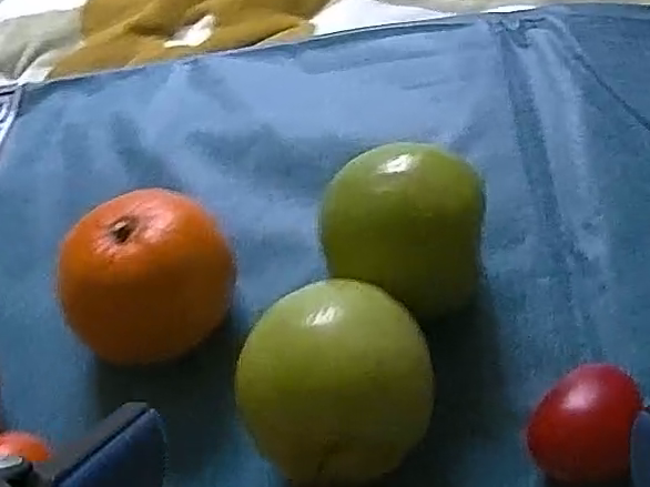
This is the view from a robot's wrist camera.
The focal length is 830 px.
How far would I have to move to get from the green apple @ [335, 366] to the cherry tomato @ [581, 426] in a straight line? Tell me briefly.
Looks like 65 mm.
check: width of the green apple @ [335, 366] < 34 mm? (yes/no)
no
